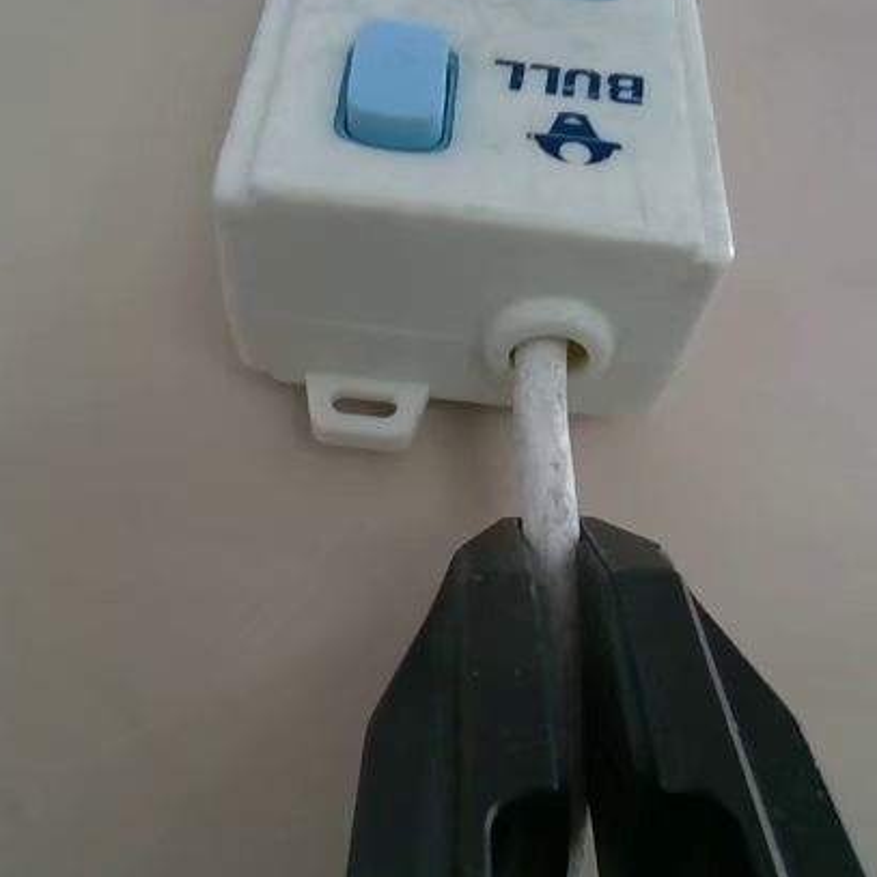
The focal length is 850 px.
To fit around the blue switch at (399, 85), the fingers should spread 0.012 m.
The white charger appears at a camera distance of 0.097 m.
